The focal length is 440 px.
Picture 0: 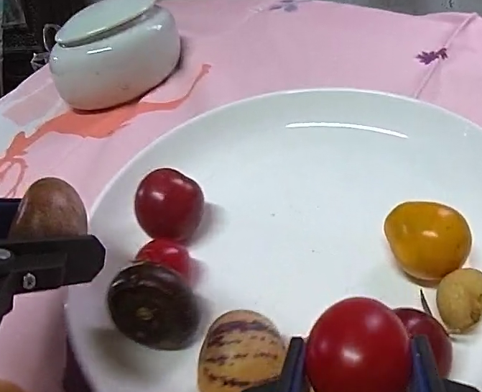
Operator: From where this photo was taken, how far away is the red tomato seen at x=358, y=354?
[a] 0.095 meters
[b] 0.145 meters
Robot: a
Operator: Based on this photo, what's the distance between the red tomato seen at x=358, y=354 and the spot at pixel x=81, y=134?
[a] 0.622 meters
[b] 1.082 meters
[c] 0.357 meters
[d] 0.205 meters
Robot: c
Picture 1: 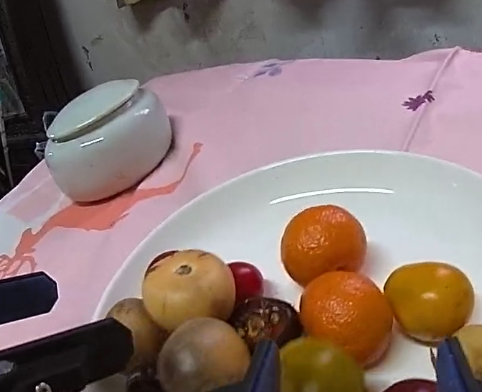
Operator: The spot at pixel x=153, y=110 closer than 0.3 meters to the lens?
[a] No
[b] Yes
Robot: a
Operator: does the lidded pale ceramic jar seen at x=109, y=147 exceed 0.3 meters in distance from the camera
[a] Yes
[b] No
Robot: a
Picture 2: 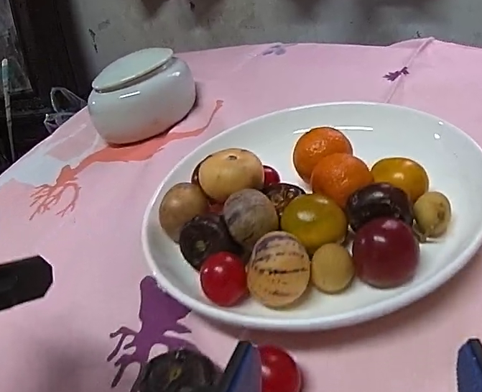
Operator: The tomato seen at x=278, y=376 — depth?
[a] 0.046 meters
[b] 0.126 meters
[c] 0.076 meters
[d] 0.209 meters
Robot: d
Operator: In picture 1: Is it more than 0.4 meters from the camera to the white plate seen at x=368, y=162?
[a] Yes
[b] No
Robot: b
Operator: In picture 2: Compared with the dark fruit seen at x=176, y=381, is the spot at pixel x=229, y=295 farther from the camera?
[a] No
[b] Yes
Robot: b
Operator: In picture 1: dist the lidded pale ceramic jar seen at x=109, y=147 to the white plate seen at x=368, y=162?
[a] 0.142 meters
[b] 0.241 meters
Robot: b
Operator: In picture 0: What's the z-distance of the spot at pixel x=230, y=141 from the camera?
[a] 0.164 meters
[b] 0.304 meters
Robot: b
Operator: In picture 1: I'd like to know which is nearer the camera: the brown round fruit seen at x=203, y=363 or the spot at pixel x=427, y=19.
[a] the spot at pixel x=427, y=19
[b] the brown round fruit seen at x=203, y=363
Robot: b
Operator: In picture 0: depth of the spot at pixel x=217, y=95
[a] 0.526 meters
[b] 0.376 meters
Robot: b
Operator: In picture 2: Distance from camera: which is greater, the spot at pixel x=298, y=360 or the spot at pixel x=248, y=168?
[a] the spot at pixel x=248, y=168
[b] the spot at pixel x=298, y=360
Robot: a
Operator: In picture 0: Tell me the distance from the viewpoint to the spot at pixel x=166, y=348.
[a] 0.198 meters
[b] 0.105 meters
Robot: a
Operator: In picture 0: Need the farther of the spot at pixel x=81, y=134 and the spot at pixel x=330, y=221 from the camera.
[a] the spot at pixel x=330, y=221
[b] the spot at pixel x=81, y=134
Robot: b
